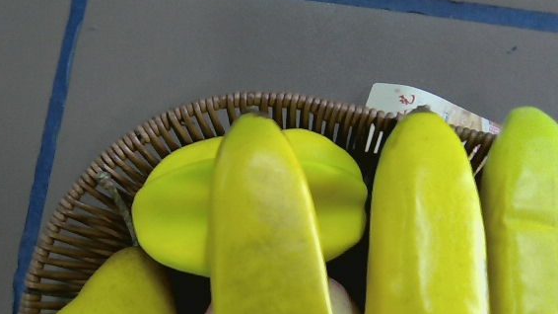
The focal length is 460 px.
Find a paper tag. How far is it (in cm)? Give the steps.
Location: (390, 98)
Edge pixels: (370, 93), (479, 115)
Span in the image = sqrt((479 - 370)^2 + (115 - 93)^2) = 111 px
Physical span: about 5.8 cm
Depth = focal length * physical span / span in the image = 460 * 5.8 / 111 = 24.0 cm
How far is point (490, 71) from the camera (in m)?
0.241
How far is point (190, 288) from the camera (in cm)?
21.4
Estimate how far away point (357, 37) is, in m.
0.249
